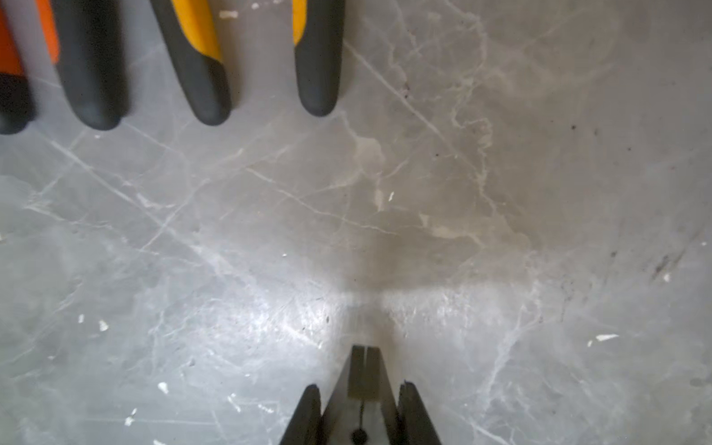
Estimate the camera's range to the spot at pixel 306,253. I'd estimate 12.3 cm.
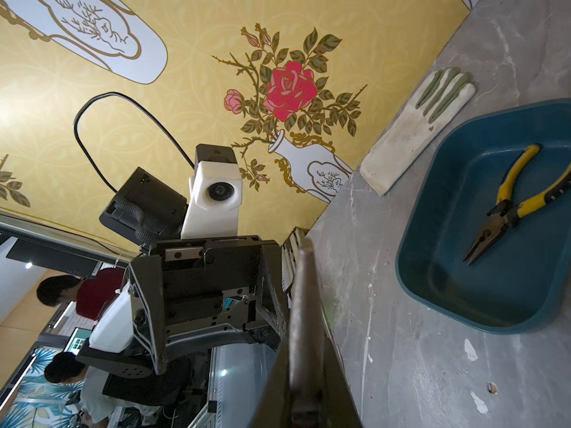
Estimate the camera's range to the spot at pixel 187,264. I'd estimate 19.7 cm.
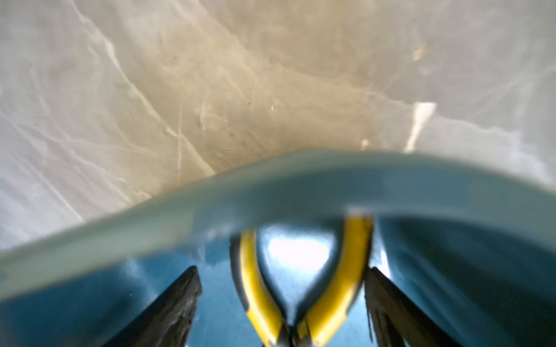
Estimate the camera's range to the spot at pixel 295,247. I'd estimate 9.9 cm.
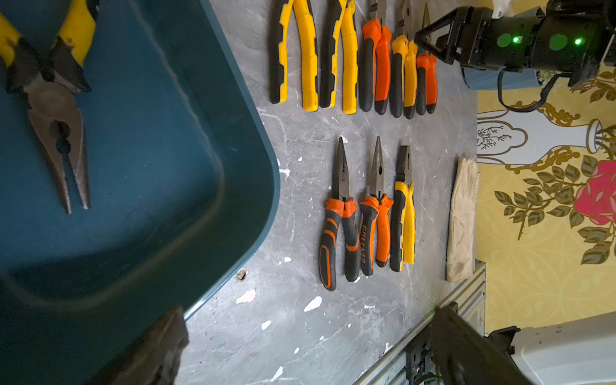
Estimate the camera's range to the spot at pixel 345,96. I'd estimate 30.9 cm.
